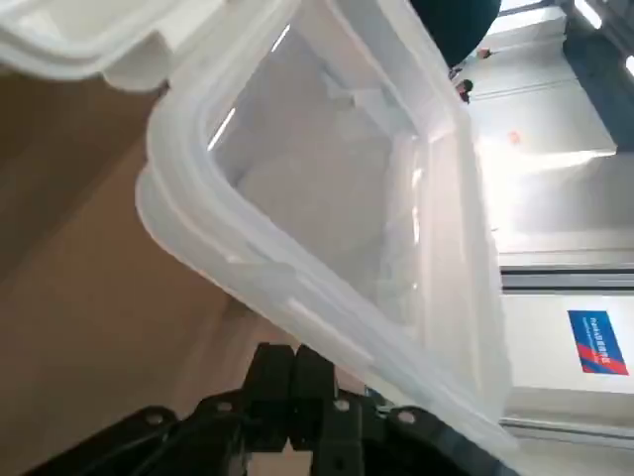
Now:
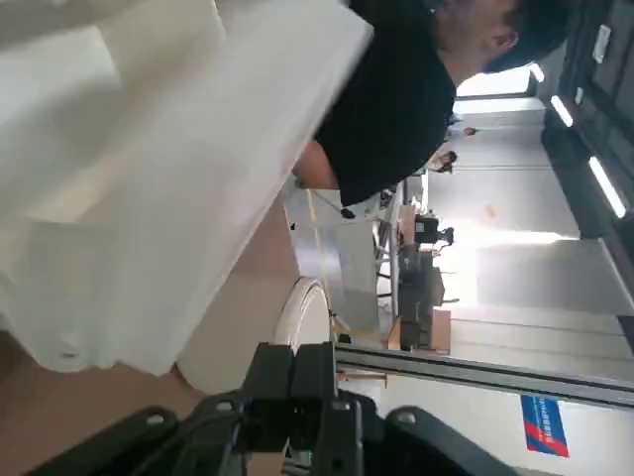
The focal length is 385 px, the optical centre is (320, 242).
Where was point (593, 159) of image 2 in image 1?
[630, 59]
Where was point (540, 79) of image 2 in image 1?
out of view
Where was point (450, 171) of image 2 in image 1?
[467, 101]
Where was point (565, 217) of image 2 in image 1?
[597, 132]
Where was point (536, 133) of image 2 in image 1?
[556, 45]
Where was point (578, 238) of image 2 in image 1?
[614, 152]
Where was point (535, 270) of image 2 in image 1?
[570, 192]
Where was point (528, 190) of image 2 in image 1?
[554, 109]
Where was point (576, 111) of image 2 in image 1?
[603, 11]
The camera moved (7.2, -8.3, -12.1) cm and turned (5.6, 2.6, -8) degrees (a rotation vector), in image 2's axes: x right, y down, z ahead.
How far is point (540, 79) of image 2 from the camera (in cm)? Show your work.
Same point in image 1: out of view, so can't triangulate
Depth ≈ 567.3 cm
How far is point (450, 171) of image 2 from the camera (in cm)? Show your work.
Same point in image 1: (467, 101)
Lens distortion: small
Without the rotation = (467, 101) rotated by (-5.6, -2.6, 8) degrees = (458, 164)
Disparity in x = 458 - 450 = 8 px, too small to triangulate
Depth ≈ 576.8 cm
